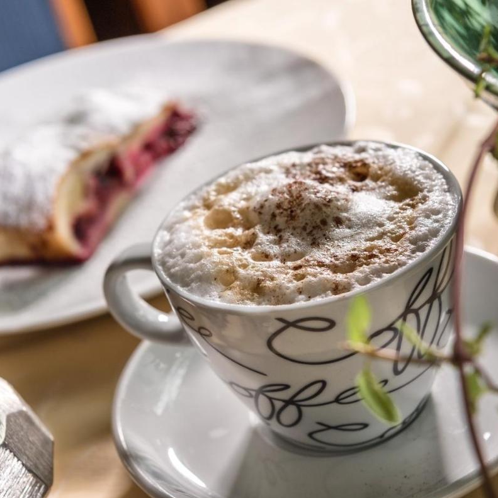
closer one? point (130, 181) / the white ceramic cup at (306, 342)
The white ceramic cup at (306, 342) is in front.
Give me the depth of point (41, 141). In cm, please.
65.0 cm, roughly.
Estimate depth: the milk foam. In cm, please.
36.8 cm or so.
Please report how much more distance separates the camera from point (113, 182) than from the cappuccino cup at (306, 283). In cm, please.
30.5 cm, approximately.
How far does point (490, 273) lie from the point of view of this shot? In cm, please.
42.3 cm or so.
Kindly provide the distance between the white ceramic cup at (306, 342) and the milk foam at (305, 224). In cm, please.
I'd say 3.8 cm.
Report the point-to-point distance between point (113, 182) and the cappuccino cup at (306, 283). In cm, please.
Around 32.1 cm.
